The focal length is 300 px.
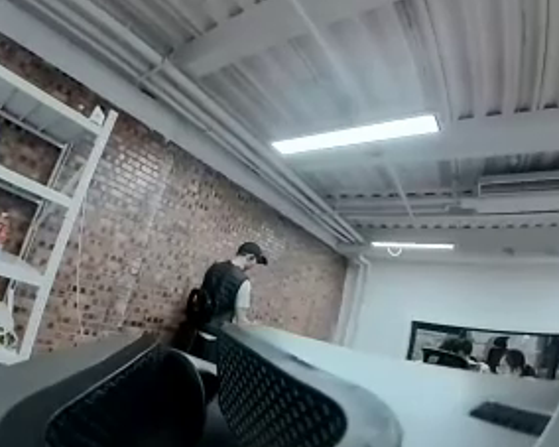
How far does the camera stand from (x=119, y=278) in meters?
2.090

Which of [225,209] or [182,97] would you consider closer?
[182,97]

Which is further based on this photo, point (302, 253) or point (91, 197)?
point (302, 253)

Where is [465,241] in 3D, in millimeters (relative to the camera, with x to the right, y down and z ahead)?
(2951, 338, 4653)

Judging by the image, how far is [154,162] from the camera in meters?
2.296

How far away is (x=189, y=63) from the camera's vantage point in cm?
189.1

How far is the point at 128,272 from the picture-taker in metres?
2.159

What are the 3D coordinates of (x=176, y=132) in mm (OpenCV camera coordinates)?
(-901, -807, 2440)

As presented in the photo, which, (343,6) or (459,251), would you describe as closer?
(343,6)

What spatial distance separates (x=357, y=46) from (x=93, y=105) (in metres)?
2.016

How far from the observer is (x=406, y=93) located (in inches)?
93.00

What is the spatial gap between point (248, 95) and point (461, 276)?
15.569 feet

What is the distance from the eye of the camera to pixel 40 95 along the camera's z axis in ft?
3.308

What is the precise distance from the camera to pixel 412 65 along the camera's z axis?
2062 mm

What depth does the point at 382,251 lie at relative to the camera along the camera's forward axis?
5.498 m

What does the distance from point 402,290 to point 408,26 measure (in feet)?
15.667

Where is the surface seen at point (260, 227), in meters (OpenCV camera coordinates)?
(-0.220, 0.049, 3.611)

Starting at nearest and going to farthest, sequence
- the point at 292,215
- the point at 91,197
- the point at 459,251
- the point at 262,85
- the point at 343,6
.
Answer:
the point at 343,6 → the point at 91,197 → the point at 262,85 → the point at 292,215 → the point at 459,251

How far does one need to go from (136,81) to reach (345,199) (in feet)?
11.785

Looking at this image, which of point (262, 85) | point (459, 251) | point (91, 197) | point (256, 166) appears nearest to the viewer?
point (91, 197)

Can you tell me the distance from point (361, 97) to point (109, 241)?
2.412 m

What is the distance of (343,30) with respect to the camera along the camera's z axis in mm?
1851

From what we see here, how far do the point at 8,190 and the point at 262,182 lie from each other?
2644mm
